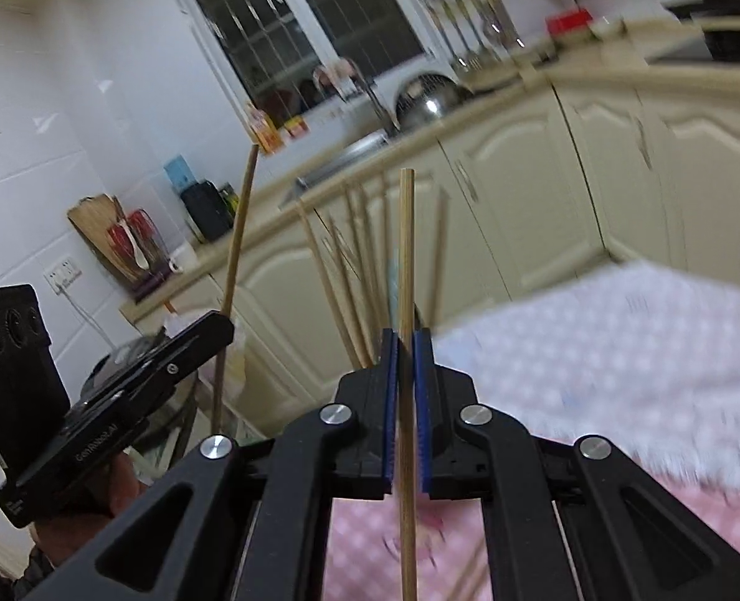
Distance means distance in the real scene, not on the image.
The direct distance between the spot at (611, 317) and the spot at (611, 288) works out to 0.042 meters.
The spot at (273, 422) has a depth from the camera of 1.568 meters.
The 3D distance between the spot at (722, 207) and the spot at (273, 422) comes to 1.706 meters.
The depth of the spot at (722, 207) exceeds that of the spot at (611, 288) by 0.208 meters.
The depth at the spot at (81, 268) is 1.127 meters.
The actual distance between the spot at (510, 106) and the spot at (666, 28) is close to 0.733 meters.
